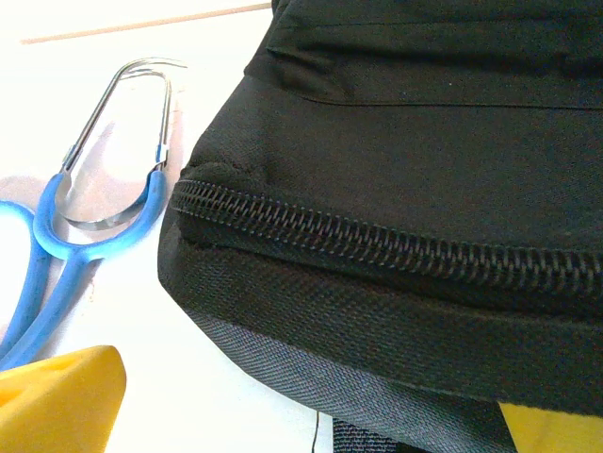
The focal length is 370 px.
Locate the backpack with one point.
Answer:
[396,170]

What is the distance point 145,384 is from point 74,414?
7.8cm

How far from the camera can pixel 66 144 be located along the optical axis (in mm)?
259

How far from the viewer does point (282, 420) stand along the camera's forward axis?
5.33 inches

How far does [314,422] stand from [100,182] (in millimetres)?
187

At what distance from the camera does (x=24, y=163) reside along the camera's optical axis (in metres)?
0.250

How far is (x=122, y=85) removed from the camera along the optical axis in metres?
0.301

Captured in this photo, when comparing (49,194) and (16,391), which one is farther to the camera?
(49,194)

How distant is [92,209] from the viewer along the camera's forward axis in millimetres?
214

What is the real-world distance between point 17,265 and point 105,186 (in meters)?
0.063

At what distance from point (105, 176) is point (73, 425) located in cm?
18.6

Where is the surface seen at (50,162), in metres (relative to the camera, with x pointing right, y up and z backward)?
(-0.170, 0.041, -0.247)

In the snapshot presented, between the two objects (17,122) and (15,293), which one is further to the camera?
(17,122)

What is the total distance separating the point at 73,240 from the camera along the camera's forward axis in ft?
0.654

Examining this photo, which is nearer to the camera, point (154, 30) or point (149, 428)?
point (149, 428)

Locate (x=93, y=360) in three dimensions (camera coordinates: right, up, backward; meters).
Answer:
(-0.047, -0.031, -0.083)

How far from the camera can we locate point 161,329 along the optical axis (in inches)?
6.40

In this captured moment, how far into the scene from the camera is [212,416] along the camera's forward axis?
0.139m
